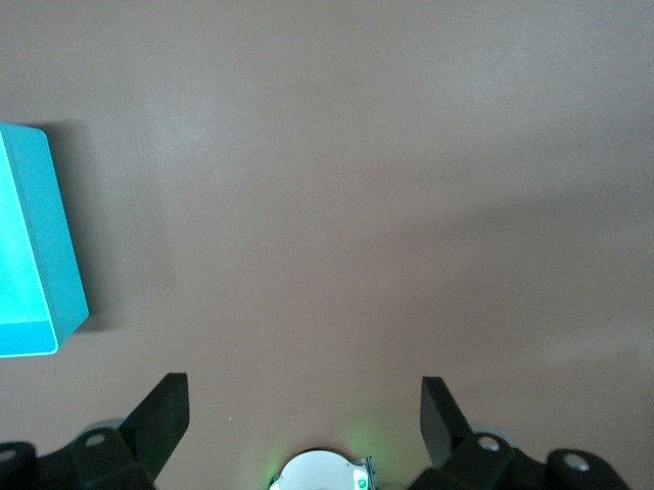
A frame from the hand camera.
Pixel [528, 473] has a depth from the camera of ten centimetres.
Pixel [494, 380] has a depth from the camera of seventy-one centimetres.
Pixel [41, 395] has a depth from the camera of sixty-nine centimetres.
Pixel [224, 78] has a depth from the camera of fifty-seven centimetres.
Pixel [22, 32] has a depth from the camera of fifty-four centimetres.
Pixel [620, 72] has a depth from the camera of fifty-nine centimetres.
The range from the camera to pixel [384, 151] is sixty centimetres.
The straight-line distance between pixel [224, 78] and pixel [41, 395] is sixty-two centimetres.
